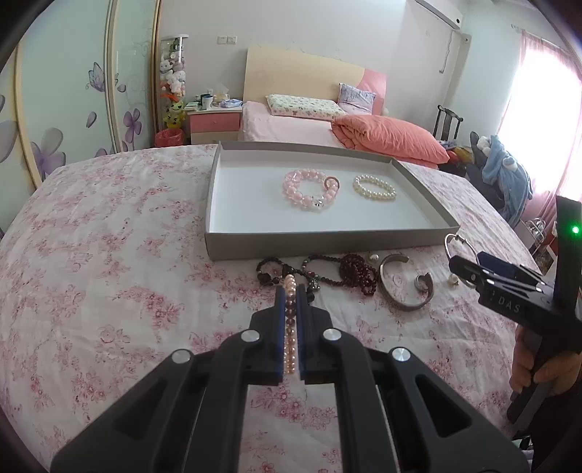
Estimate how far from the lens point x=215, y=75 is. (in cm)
It's roughly 159.2 centimeters from the lens.
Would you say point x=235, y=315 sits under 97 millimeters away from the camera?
No
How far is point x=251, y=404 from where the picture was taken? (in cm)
Close to 11.8 centimeters.
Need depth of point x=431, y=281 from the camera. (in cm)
Around 20.3 centimeters.
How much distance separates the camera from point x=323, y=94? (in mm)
1884 millimeters from the camera.
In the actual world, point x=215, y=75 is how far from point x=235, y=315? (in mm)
Around 2224 millimeters, point to point.
